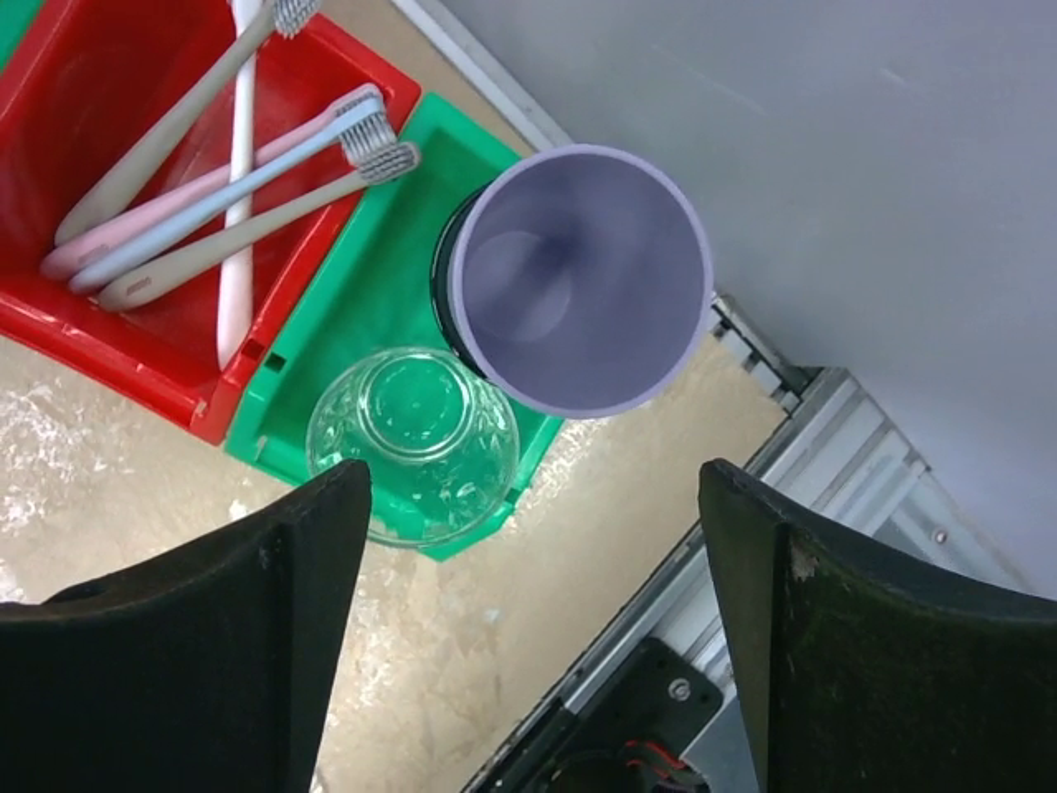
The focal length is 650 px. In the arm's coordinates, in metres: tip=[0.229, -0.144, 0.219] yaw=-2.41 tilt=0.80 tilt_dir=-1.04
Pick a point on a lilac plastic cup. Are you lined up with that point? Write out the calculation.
Lilac plastic cup: at (573, 293)
Spot straight below the gripper: (464, 393)
Gap right in the image ≈ 0.041 m
Gap up in the image ≈ 0.048 m
Image right, in the arm's axes = (cos(yaw), sin(yaw)) = (cos(-2.41), sin(-2.41)) = (-0.744, -0.668)
Image up, in the arm's axes = (-sin(yaw), cos(yaw)) = (0.668, -0.744)
Move = gap right · image right + gap up · image up = 0.041 · (-0.744, -0.668) + 0.048 · (0.668, -0.744) = (0.002, -0.063) m
Goal = tip + move = (0.229, -0.144) + (0.002, -0.063) = (0.231, -0.207) m
Distance to move = √(0.002² + (-0.063)²) = 0.063 m
Lined up (within 0.02 m)? 0.063 ≥ 0.02, so no
